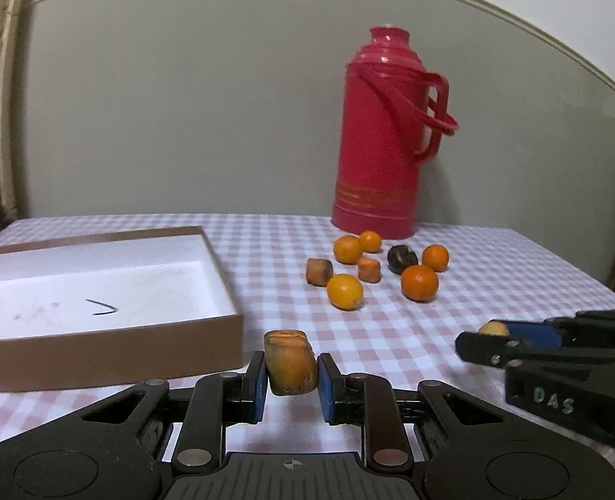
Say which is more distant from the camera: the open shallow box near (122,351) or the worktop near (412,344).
The worktop is the farther one.
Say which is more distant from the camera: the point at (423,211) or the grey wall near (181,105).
The point at (423,211) is the farther one.
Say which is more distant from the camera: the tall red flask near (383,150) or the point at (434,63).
The point at (434,63) is the farther one.
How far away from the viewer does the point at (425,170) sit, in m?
I'd estimate 0.673 m.
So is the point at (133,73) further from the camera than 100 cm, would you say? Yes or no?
No
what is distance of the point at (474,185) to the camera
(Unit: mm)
Somewhere near 698 mm.
